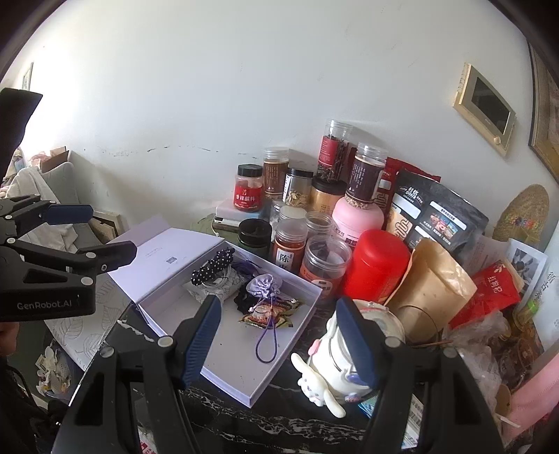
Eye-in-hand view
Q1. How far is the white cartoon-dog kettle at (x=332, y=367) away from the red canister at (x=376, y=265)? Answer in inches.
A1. 7.3 inches

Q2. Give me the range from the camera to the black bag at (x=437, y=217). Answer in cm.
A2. 30.0 centimeters

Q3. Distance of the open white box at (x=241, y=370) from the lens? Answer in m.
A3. 0.279 meters

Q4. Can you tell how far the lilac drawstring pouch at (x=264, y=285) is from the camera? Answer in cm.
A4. 34.9 centimeters

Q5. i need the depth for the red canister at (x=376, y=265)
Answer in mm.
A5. 319 millimeters

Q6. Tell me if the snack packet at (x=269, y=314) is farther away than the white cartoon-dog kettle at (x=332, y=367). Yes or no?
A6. yes

